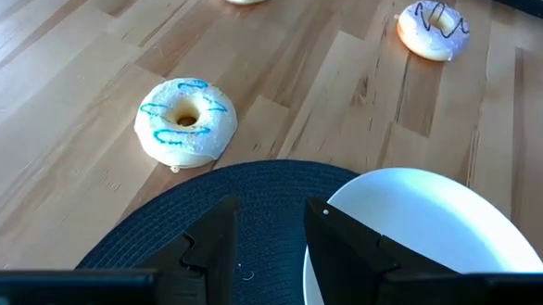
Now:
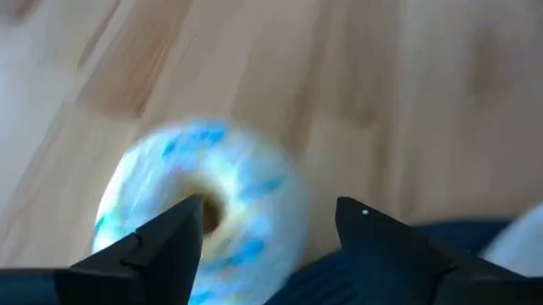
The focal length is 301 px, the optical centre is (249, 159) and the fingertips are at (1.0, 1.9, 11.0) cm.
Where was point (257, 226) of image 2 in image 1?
[210, 122]
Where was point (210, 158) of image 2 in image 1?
[197, 93]
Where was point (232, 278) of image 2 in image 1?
[191, 139]
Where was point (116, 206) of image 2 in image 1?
[150, 102]
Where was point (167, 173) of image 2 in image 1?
[176, 94]
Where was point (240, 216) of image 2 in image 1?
[205, 118]
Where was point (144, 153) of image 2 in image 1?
[167, 85]
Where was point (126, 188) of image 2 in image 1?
[156, 97]
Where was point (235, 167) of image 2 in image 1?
[208, 99]
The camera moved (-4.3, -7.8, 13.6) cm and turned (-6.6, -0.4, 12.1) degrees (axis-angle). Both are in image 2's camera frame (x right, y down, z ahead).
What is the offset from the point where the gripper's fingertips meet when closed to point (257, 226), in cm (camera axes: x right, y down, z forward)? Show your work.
In image 1: (210, 122)
Lens distortion: small
Corrected for the turn = (210, 122) rotated by (6.6, 0.4, -12.1) degrees = (201, 95)
Disparity in y = 95 - 226 = -131 px
Pixels from centre = 95 - 159 = -64 px
Depth = (focal length * move down - pixels from centre * move ahead) / disparity = (301 * (-7.8) - (-64) * 13.6) / (-131) = (-2347.8 - (-870.4)) / (-131) = -1477.4 / (-131) = 11.3 cm
Right of the camera = (x - centre x) * depth / focal length = (257 - 249) * 11.3 / 301 = 0.3 cm
Down from the camera = (y - centre y) * depth / focal length = (226 - 159) * 11.3 / 301 = 2.5 cm
Offset = (right, down, depth) - fingertips = (0.3, 2.5, 11.3) - (1.0, 1.9, 11.0) = (-0.7, 0.6, 0.3) cm
If I closed now, would that point be between the fingertips? yes
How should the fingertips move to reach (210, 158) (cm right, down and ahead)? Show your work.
In image 1: (197, 93)
Lens distortion: small
Corrected for the turn = (197, 93) rotated by (6.6, 0.4, -12.1) degrees = (181, 69)
Disparity in y = 69 - 158 = -89 px
Pixels from centre = 69 - 159 = -90 px
Depth = (focal length * move down - pixels from centre * move ahead) / disparity = (301 * (-7.8) - (-90) * 13.6) / (-89) = (-2347.8 - (-1224)) / (-89) = -1123.8 / (-89) = 12.6 cm
Right of the camera = (x - centre x) * depth / focal length = (210 - 249) * 12.6 / 301 = -1.6 cm
Down from the camera = (y - centre y) * depth / focal length = (158 - 159) * 12.6 / 301 = 0.0 cm
Offset = (right, down, depth) - fingertips = (-1.6, 0.0, 12.6) - (1.0, 1.9, 11.0) = (-2.6, -1.9, 1.6) cm
If I closed now, would that point be between the fingertips? no
